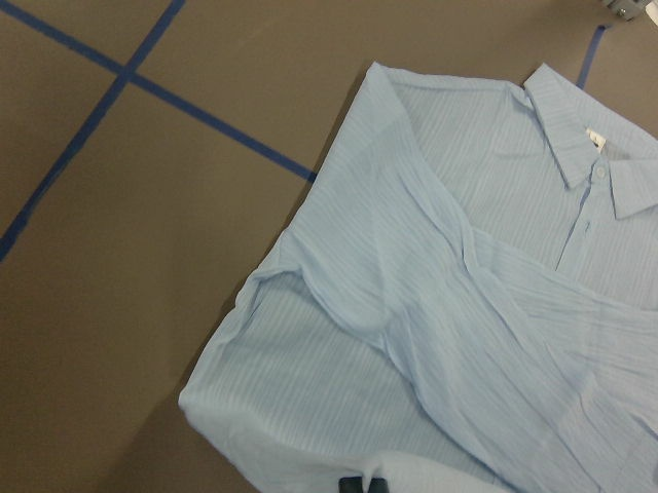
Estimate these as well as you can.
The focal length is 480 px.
Q1. Kindly provide the distance between the surface at <549, 91> and the surface at <137, 465>.
(A) 52.7 centimetres (B) 113.1 centimetres
A1. A

Q2. Kindly provide the distance between the surface at <200, 348> and the surface at <340, 470>.
(A) 9.7 centimetres (B) 6.8 centimetres (C) 19.4 centimetres (D) 13.7 centimetres
A2. C

Q3. Kindly provide the distance between the surface at <124, 26> and the surface at <116, 32>.
(A) 0.9 centimetres (B) 2.1 centimetres
A3. A

